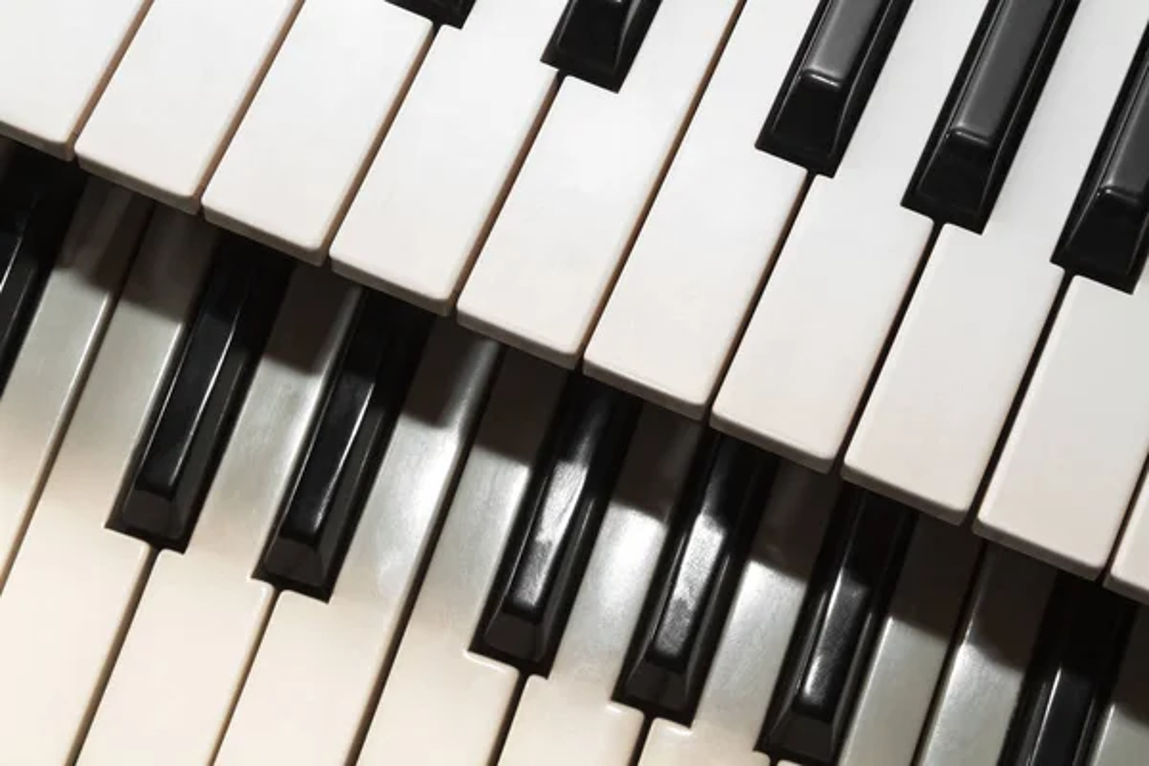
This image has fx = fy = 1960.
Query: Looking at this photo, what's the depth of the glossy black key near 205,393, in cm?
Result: 35.1 centimetres from the camera.
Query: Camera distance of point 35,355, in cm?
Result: That's 35.6 centimetres.
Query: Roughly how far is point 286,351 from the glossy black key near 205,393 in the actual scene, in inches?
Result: The distance is about 0.7 inches.
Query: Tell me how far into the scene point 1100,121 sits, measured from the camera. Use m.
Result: 0.327 metres from the camera.
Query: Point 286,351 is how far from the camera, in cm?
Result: Maybe 35.6 centimetres.
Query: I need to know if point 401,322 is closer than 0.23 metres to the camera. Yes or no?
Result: no
